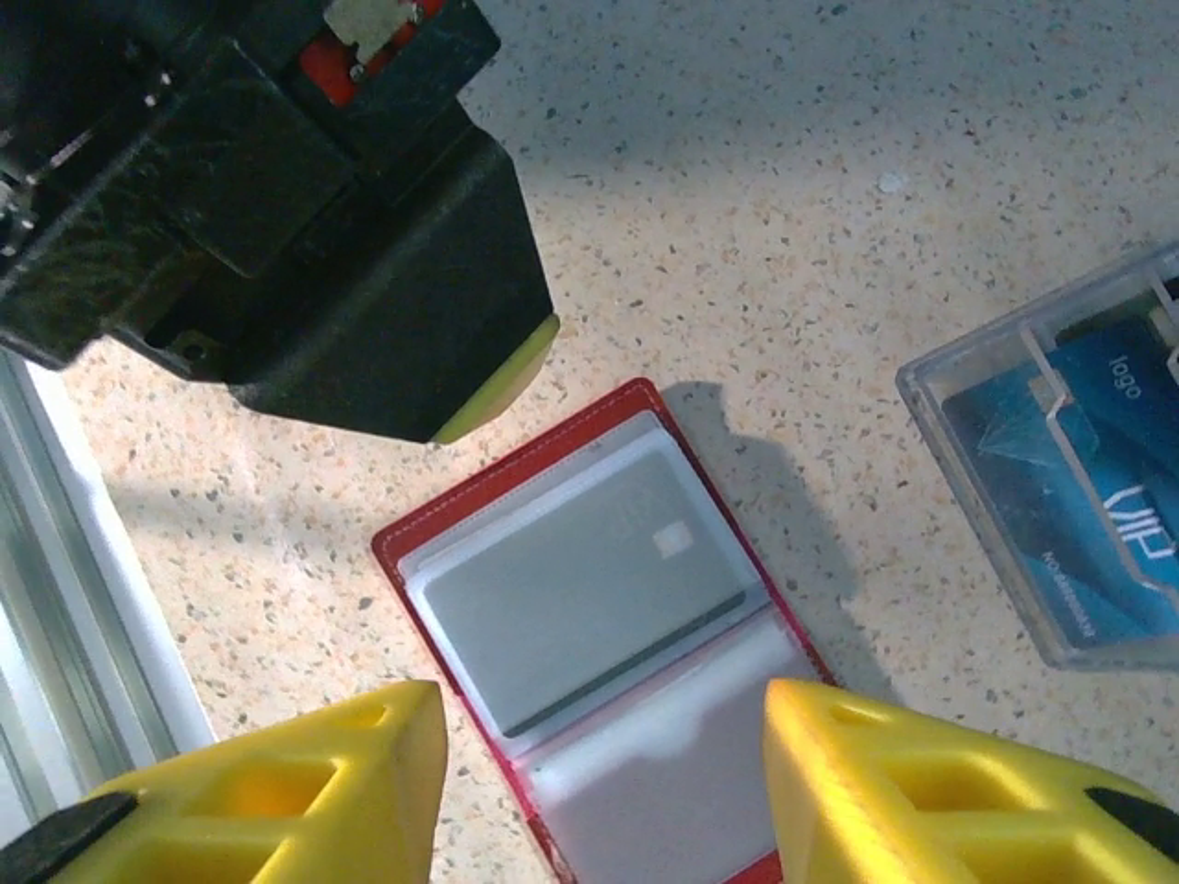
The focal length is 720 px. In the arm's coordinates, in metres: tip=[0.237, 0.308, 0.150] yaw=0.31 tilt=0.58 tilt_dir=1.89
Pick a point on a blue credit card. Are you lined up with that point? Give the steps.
Blue credit card: at (1119, 422)
Where the gripper would land: (604, 612)
Gap right in the picture ≈ 0.143 m
Gap up in the picture ≈ 0.053 m
Picture right, in the arm's axes = (cos(yaw), sin(yaw)) = (cos(0.31), sin(0.31)) = (0.952, 0.305)
Picture up, in the arm's axes = (-sin(yaw), cos(yaw)) = (-0.305, 0.952)
Move = gap right · picture right + gap up · picture up = 0.143 · (0.952, 0.305) + 0.053 · (-0.305, 0.952) = (0.120, 0.094) m
Goal = tip + move = (0.237, 0.308) + (0.120, 0.094) = (0.357, 0.402) m
Distance to move = √(0.120² + 0.094²) = 0.152 m
Lined up (within 0.02 m)? 0.152 ≥ 0.02, so no
